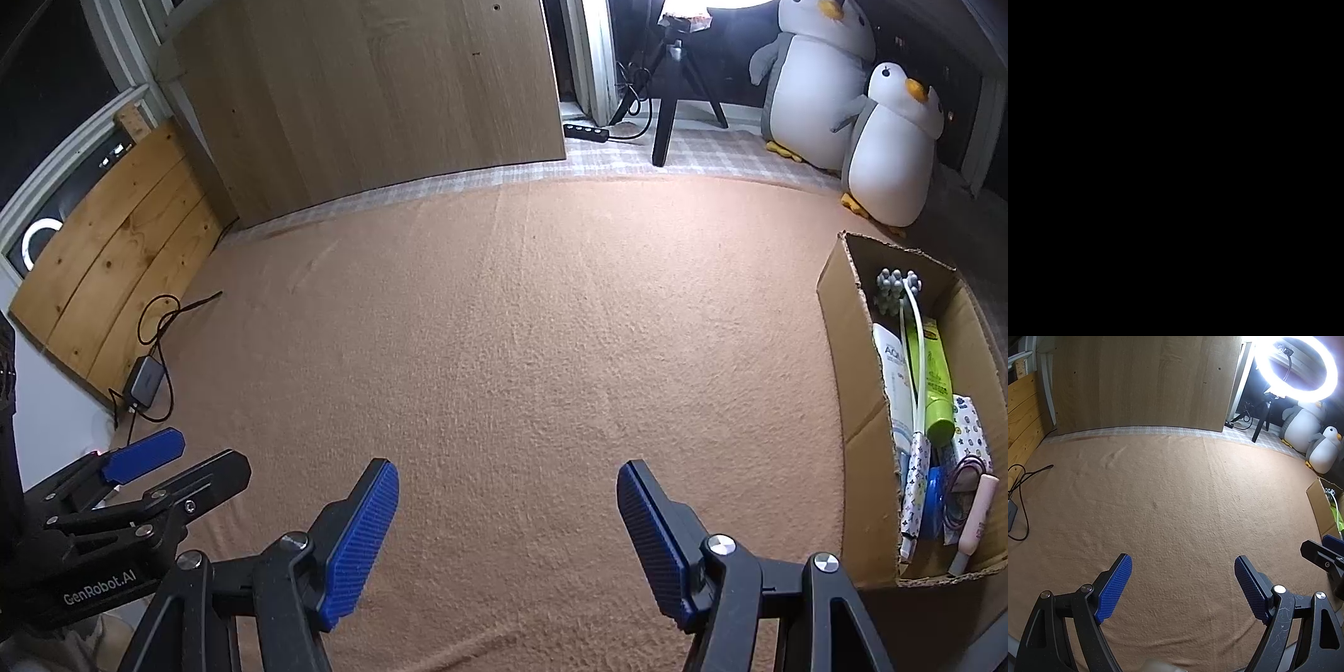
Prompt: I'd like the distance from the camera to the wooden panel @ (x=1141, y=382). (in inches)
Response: Around 13.5 inches

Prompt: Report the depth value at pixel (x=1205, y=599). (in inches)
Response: Around 8.0 inches

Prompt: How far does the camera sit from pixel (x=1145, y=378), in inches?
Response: Around 13.2 inches

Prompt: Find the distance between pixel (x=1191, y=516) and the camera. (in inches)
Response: Around 11.1 inches

